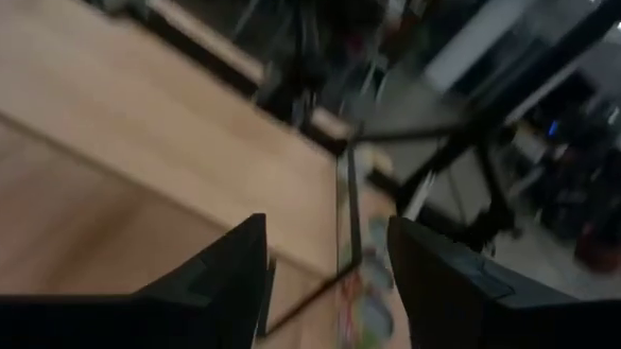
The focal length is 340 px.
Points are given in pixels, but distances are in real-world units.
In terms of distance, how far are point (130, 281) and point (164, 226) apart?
0.08 metres

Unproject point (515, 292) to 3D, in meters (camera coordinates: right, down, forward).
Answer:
(0.036, 0.021, 0.061)

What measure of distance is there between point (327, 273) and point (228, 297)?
25.9 centimetres

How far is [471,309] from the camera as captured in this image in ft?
0.21

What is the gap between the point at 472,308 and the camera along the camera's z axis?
0.213 ft

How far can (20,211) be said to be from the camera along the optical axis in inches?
13.03

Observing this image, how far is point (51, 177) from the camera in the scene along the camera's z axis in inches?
14.60

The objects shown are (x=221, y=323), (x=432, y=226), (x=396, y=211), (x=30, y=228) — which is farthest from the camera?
(x=432, y=226)

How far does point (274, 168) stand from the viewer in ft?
1.20

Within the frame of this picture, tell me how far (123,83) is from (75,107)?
0.202 ft

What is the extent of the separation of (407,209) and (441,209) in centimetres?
14.9

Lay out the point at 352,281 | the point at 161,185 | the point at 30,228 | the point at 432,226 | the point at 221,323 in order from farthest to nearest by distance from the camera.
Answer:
the point at 432,226 → the point at 352,281 → the point at 30,228 → the point at 161,185 → the point at 221,323

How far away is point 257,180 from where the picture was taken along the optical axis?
33.7 cm

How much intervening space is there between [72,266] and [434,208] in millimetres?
782

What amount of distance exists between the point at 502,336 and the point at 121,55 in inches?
15.37

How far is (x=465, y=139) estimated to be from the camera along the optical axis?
0.75 m

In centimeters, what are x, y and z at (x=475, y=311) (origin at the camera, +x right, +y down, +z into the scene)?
(3.1, 2.6, 6.4)

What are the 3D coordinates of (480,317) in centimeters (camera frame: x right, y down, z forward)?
(3.1, 2.6, 6.3)

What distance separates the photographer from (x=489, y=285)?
0.06 meters

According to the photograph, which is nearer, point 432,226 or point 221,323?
point 221,323

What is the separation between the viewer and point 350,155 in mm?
430

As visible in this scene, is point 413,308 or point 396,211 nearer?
point 413,308

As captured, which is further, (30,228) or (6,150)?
(6,150)
